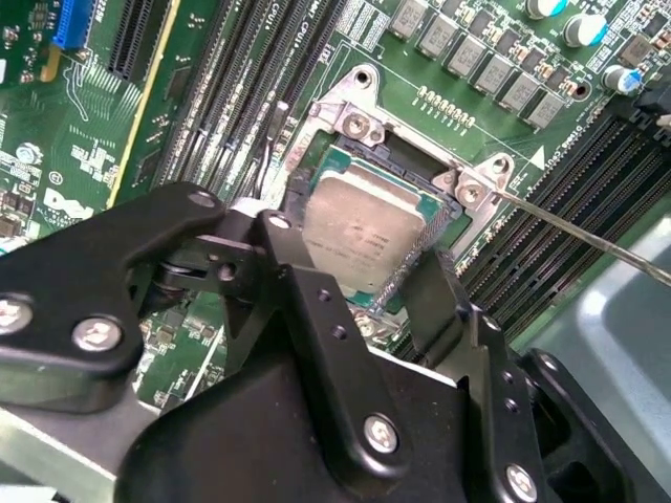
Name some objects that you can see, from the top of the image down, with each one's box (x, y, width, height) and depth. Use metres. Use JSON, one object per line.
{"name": "black RAM slot", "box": [108, 0, 62, 82], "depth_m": 0.121}
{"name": "green motherboard", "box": [0, 0, 671, 408], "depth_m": 0.141}
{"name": "silver capacitor", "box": [563, 14, 45, 33], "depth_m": 0.116}
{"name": "metal CPU socket bracket", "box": [278, 64, 237, 191], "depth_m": 0.135}
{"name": "silver capacitor", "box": [602, 65, 41, 29], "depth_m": 0.122}
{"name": "black RAM slot", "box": [461, 101, 210, 241], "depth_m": 0.141}
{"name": "thin metal rod", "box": [253, 139, 20, 60], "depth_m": 0.149}

